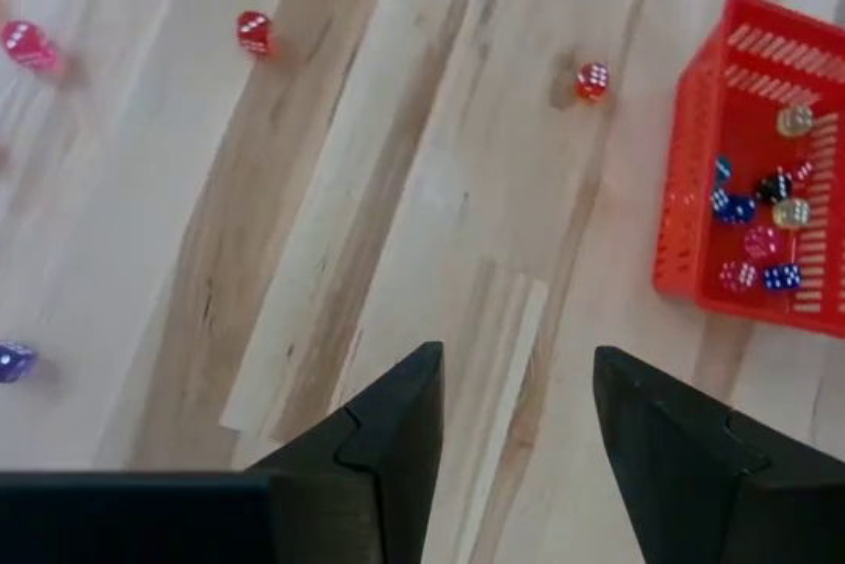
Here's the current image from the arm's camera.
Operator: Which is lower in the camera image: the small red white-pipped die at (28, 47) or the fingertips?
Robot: the fingertips
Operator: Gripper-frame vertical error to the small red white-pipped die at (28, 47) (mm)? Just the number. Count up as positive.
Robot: 78
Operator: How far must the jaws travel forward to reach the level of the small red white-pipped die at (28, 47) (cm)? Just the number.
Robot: 14
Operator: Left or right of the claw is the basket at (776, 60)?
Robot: right
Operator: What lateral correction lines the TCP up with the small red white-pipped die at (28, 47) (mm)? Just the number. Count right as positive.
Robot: -203
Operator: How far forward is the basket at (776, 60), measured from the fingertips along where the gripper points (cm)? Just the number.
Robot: 20
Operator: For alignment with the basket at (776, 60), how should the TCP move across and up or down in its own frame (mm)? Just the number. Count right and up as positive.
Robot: 152, 77
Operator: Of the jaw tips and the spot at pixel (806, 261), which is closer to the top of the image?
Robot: the spot at pixel (806, 261)
